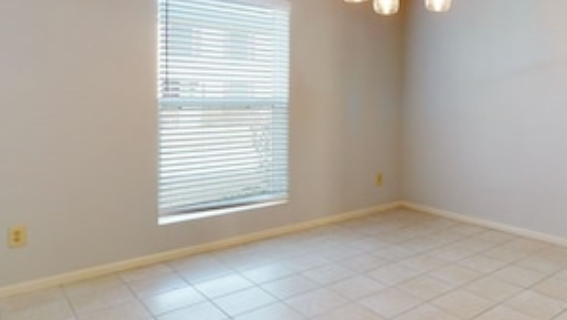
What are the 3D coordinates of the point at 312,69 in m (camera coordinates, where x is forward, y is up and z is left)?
(4.27, 0.81, -0.28)

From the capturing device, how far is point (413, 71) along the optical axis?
182 inches

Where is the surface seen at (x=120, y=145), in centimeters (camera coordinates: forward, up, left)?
(355, 13, 101)

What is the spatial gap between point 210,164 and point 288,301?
4.64 ft

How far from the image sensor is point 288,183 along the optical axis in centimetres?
428

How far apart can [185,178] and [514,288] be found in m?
2.41

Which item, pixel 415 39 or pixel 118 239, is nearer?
pixel 118 239

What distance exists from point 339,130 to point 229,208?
119cm

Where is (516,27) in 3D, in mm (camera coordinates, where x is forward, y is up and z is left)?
(3576, 1081, -1908)

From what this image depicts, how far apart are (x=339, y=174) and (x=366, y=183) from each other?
1.11ft

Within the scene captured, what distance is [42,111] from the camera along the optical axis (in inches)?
129

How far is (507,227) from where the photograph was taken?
3.88m

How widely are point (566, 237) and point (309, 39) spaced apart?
8.74ft

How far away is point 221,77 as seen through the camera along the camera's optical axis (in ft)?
12.8

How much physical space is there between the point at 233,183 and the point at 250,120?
1.68 feet

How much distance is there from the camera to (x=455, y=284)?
9.62 ft

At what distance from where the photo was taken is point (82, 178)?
3.45 metres

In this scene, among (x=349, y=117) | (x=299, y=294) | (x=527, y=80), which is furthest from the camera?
(x=349, y=117)

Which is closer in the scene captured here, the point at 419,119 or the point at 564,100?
the point at 564,100

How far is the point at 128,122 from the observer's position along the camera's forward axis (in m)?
3.56

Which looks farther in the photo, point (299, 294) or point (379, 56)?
point (379, 56)

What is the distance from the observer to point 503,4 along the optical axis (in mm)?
3665

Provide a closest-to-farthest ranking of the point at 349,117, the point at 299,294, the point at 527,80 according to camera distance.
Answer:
the point at 299,294 < the point at 527,80 < the point at 349,117
